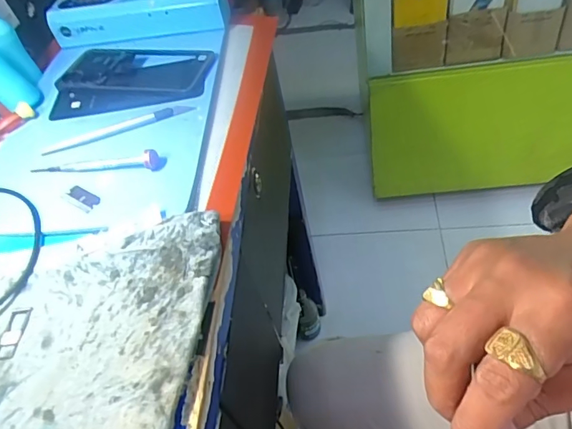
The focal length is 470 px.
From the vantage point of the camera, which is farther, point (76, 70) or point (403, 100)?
point (403, 100)

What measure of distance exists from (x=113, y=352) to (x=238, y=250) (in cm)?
13.1

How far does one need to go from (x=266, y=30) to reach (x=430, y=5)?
49.5 cm

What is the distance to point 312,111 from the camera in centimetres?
181.1

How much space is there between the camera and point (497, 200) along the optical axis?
1.340m

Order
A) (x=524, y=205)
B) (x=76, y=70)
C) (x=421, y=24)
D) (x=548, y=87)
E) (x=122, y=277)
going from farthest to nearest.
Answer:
(x=524, y=205)
(x=548, y=87)
(x=421, y=24)
(x=76, y=70)
(x=122, y=277)

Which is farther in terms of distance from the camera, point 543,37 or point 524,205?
point 524,205

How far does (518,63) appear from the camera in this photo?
1.037 metres

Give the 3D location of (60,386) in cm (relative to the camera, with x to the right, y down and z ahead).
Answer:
(-14.5, 11.1, 31.1)

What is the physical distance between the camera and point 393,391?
491mm

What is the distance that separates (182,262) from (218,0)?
0.353 metres

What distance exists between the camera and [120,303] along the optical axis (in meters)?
0.343

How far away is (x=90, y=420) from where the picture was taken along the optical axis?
29.1cm

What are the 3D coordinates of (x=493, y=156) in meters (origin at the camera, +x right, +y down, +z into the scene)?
(0.574, -0.162, 1.268)

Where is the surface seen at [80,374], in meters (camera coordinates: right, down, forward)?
(-0.133, 0.104, 0.313)

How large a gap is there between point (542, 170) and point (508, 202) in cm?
12.9

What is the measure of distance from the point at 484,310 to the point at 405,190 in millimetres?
1193

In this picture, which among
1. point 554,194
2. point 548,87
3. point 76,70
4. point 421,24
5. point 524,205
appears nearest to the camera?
point 554,194

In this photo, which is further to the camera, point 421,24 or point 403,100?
point 403,100

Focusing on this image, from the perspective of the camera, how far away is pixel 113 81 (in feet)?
1.729

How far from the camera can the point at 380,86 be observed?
107.7 centimetres

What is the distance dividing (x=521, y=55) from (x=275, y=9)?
5.518ft

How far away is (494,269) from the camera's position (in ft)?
0.686
